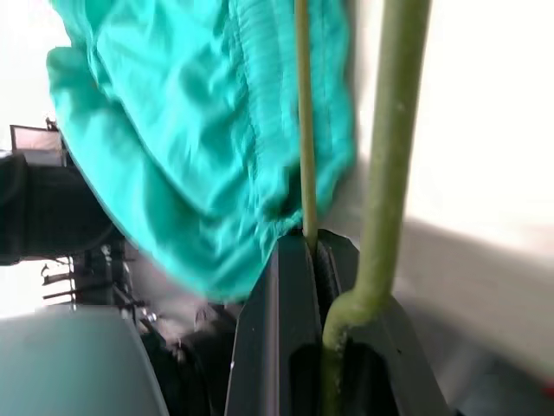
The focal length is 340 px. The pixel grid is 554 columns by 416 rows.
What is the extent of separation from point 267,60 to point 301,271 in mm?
71

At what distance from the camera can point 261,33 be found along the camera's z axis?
107mm

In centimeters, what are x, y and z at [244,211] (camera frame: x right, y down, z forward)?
(-0.9, 0.1, 10.8)

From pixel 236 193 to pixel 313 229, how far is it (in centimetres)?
3.6

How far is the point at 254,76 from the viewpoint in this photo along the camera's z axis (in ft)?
0.36

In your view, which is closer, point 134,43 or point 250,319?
point 250,319

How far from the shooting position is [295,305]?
0.06 m

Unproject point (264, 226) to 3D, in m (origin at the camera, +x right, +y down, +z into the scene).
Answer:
(-0.003, 0.005, 0.104)

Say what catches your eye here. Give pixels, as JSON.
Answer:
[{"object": "wire", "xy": [389, 156]}]

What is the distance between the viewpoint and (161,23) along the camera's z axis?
143 mm

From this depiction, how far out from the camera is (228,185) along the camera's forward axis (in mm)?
110

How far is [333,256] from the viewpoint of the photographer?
7.2 centimetres

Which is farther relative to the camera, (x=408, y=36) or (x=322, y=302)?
(x=322, y=302)

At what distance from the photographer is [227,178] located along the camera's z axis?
110 millimetres

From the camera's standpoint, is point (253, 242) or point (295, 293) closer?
point (295, 293)

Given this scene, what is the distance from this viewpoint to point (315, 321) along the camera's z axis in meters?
0.06

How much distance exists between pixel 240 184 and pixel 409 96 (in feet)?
0.23
